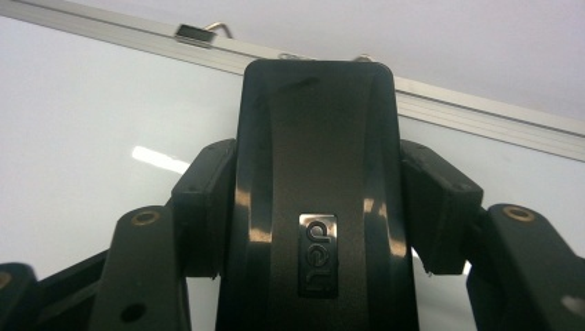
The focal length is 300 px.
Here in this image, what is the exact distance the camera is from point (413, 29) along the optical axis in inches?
6.03

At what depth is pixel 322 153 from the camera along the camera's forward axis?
83mm

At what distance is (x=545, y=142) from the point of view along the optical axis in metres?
0.118

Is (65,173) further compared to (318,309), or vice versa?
(65,173)

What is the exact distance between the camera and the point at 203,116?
0.131 m

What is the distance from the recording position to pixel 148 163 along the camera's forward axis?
0.408 feet

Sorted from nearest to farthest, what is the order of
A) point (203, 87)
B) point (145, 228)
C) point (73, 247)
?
point (145, 228) → point (73, 247) → point (203, 87)

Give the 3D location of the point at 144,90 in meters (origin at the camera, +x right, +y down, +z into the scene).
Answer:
(-0.068, -0.034, 0.137)

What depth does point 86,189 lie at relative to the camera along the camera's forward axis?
122 millimetres

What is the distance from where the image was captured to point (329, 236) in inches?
2.89

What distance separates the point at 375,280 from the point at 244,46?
115 mm

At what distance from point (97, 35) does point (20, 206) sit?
0.291ft

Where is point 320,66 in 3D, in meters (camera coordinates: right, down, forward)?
(0.009, -0.031, 0.094)

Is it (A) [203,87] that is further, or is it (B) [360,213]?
(A) [203,87]

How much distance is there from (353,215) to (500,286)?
33 mm

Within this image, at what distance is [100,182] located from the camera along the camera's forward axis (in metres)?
0.123

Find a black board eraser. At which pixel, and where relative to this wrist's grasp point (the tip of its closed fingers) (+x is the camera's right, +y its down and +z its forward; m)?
(318, 151), offset (-0.002, -0.010, -0.029)

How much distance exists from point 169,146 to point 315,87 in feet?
0.232
